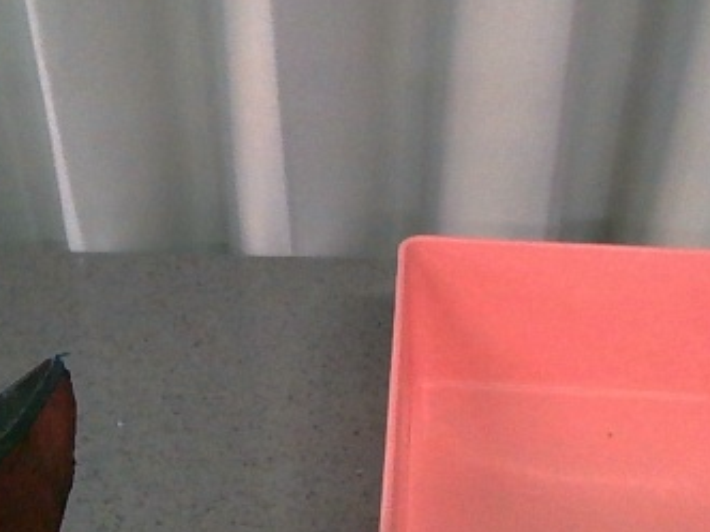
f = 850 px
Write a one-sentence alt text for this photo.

An empty pinkish-red plastic container sits on a speckled grey surface in front of a pale curtain.

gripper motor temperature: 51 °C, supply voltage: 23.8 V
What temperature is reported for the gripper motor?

51 °C

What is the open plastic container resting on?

It is resting on a speckled grey surface.

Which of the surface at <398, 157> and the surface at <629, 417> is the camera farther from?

the surface at <398, 157>

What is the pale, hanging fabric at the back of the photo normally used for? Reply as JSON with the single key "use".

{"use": "covering a window or screening off a space"}

